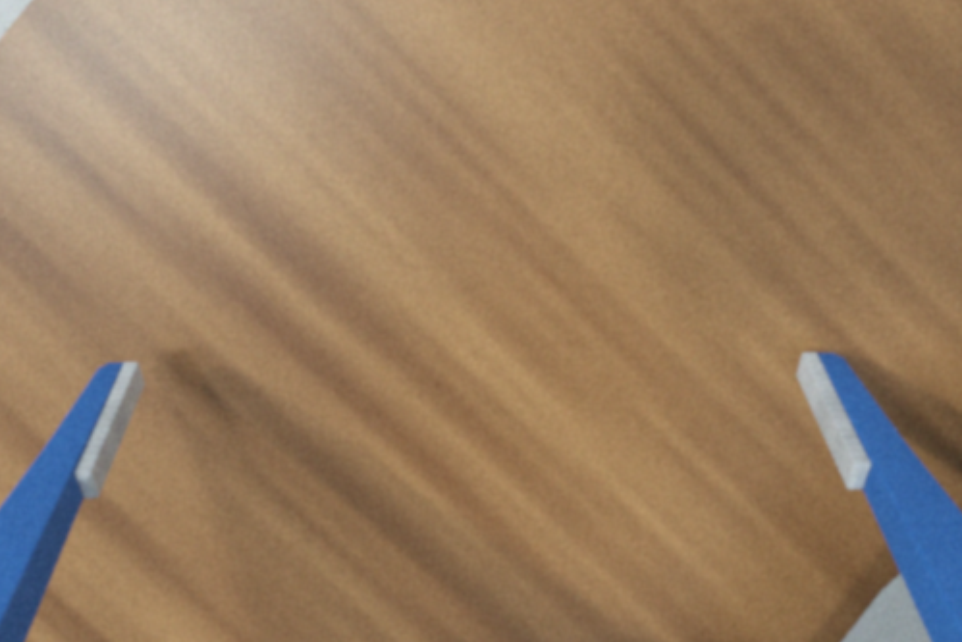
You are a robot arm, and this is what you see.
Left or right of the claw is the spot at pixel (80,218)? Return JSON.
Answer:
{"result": "left"}
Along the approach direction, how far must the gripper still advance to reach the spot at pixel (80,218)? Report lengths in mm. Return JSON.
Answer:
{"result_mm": 15}
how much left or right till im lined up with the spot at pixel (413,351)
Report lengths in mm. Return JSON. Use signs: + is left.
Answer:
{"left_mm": 7}
